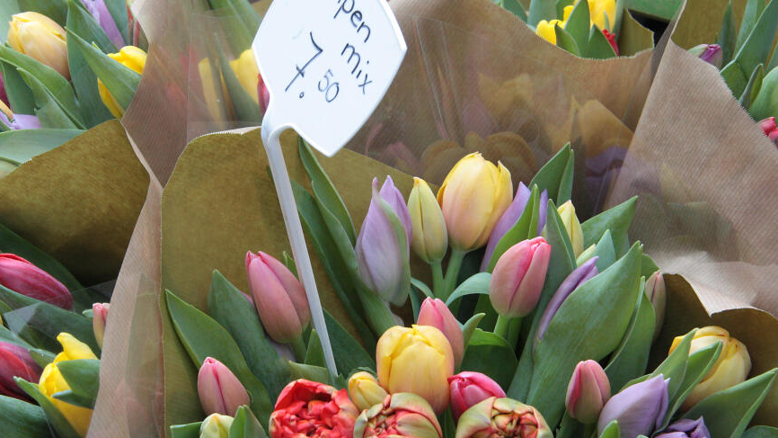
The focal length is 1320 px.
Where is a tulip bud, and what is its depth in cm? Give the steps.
Position in the image: (384, 245)
Edges: (376, 179), (386, 301)
Span in the image = √((386 − 376)² + (301 − 179)²) = 122 px
Actual span ≈ 6.0 cm
Distance from the camera = focal length × actual span / span in the image = 1320 × 6.0 / 122 = 64.9 cm
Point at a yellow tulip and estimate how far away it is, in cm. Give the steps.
Position in the image: (60, 384)
Edges: (63, 332), (83, 437)
Span in the image = √((83 − 63)² + (437 − 332)²) = 107 px
Actual span ≈ 5.1 cm
Distance from the camera = focal length × actual span / span in the image = 1320 × 5.1 / 107 = 62.9 cm
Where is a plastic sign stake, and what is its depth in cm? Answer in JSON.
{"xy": [322, 75], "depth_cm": 57.1}
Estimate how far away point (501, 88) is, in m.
0.718
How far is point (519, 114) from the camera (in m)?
0.722
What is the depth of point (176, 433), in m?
0.598
